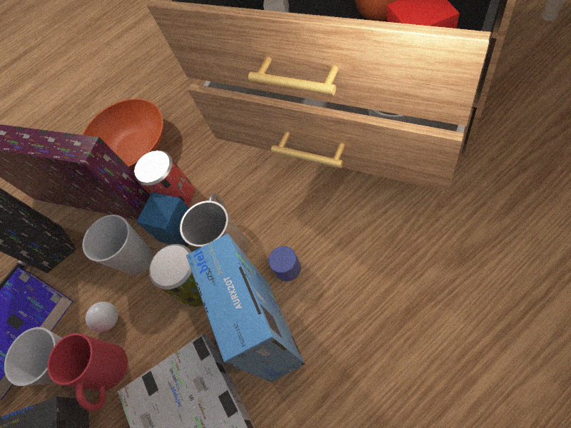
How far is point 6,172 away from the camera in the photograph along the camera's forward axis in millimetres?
786

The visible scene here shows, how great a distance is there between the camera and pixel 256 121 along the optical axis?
1.956 feet

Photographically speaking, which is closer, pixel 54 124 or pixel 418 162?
pixel 418 162

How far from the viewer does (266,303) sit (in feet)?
1.770

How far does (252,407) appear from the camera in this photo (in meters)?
0.617

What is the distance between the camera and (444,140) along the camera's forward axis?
47.2 cm

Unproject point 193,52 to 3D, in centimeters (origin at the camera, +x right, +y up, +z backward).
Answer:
(-11.8, 20.8, -53.0)

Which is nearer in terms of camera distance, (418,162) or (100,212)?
(418,162)

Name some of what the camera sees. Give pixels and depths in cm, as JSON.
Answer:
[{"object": "box", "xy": [243, 312], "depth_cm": 46.4}, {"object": "mug", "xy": [210, 225], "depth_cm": 73.2}]

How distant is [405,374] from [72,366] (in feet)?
1.700

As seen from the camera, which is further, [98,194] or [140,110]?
[140,110]

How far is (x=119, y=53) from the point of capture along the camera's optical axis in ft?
3.554

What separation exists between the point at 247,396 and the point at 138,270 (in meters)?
0.299

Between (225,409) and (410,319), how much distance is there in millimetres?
302

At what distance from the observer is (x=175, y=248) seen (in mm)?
643

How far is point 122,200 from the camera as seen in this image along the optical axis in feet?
2.410

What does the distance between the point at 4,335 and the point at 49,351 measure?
0.095 meters

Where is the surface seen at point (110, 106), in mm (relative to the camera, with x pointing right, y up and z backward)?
(-389, 240, -920)
